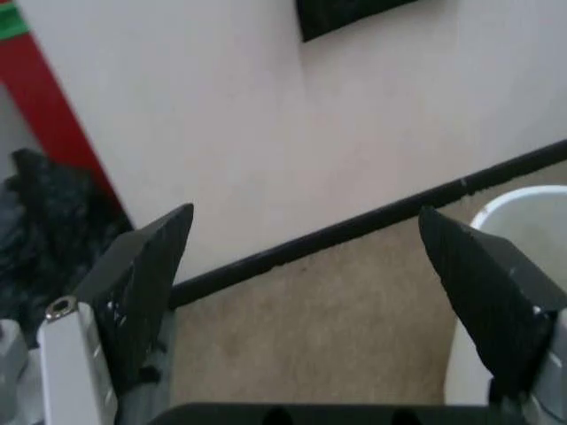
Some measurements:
* **farthest of the point at (313, 223) and the point at (360, 25):** point at (313, 223)
* **the point at (21, 248) camera range (millimetres):** 487
* **the point at (315, 66) depth (millimetres):** 525
* **the point at (119, 76)/the point at (129, 351) closer to camera:** point at (129, 351)
* **real distance the point at (129, 351) to the point at (313, 223) (millimetres):** 647
